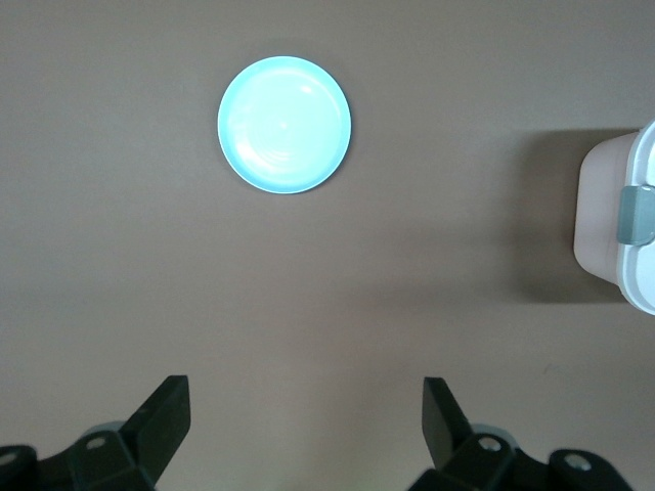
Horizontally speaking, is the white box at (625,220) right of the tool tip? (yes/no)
Yes
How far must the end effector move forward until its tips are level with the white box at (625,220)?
28.0 centimeters
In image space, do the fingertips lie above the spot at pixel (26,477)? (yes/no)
Yes
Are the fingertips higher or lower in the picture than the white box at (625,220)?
Lower
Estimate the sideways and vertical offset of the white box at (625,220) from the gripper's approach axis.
33.7 centimeters right, 7.1 centimeters up
